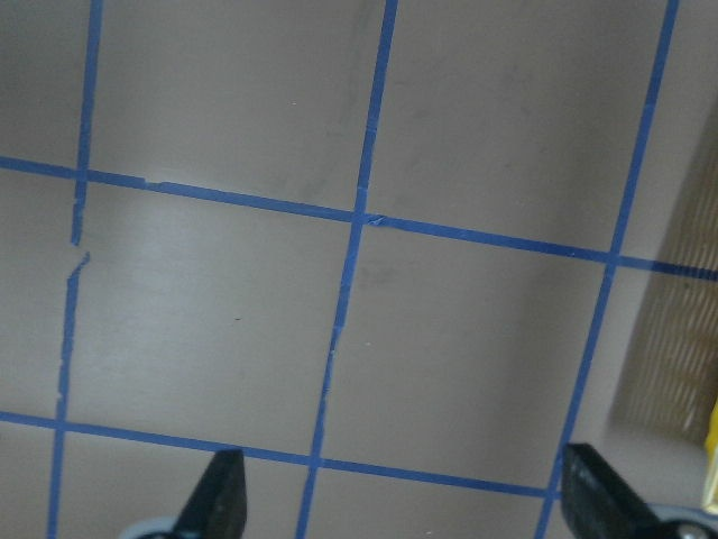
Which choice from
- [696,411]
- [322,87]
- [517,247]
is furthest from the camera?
[696,411]

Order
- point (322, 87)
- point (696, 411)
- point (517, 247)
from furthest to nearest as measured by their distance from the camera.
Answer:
point (696, 411) → point (517, 247) → point (322, 87)

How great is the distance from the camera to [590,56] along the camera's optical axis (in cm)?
46.0

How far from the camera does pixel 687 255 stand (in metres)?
0.49

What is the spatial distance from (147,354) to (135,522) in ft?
0.58

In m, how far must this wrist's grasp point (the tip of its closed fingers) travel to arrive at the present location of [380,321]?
0.33

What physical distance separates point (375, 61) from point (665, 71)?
0.26m

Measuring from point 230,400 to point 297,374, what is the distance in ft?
0.23

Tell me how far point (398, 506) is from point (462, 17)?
0.47 m

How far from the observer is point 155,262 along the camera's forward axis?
1.558 ft

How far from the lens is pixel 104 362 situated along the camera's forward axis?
48.8 cm

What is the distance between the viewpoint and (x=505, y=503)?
1.740 feet

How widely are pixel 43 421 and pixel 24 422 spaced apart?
18 millimetres

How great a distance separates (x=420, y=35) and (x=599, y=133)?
0.18m

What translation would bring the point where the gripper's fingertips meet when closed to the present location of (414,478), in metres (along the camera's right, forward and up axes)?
(0.041, 0.362, -0.152)

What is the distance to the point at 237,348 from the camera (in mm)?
492

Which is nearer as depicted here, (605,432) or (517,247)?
(517,247)

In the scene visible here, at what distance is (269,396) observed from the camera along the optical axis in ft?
1.64

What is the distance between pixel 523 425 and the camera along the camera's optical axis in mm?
517

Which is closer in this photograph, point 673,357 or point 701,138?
point 701,138

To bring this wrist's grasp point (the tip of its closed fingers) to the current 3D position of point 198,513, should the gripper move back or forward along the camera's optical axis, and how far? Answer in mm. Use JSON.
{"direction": "back", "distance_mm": 48}

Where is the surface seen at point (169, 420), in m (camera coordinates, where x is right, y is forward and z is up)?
(-0.184, 0.501, -0.145)

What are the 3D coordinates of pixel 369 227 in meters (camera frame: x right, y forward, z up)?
(0.008, 0.478, 0.039)

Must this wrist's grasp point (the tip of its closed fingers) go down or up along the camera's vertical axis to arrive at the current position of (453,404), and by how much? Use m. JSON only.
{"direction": "down", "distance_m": 0.075}

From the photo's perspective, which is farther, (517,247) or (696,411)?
(696,411)

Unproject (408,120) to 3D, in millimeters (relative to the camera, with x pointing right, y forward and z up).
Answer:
(42, 463, 132)

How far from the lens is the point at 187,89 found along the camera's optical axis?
1.480ft
